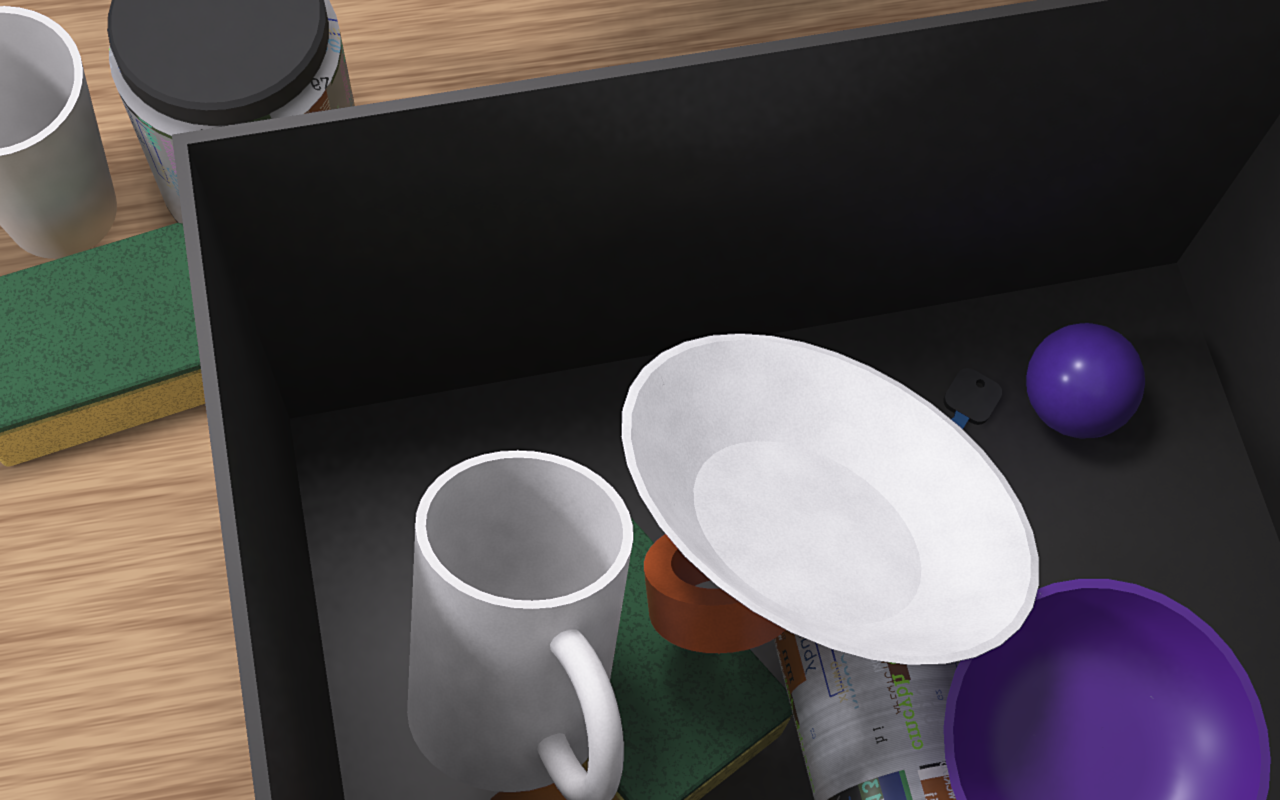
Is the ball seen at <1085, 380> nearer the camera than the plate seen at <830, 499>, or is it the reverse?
The plate
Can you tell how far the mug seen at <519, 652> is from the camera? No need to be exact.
Around 51cm
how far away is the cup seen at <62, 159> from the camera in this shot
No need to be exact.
Around 69cm
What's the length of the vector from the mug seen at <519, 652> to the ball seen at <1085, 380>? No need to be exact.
Around 30cm
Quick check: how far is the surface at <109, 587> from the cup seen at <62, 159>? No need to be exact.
Around 17cm
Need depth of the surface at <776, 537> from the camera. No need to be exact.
Around 56cm
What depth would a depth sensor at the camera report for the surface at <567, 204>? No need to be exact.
Around 61cm
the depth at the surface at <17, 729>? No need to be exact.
Around 68cm
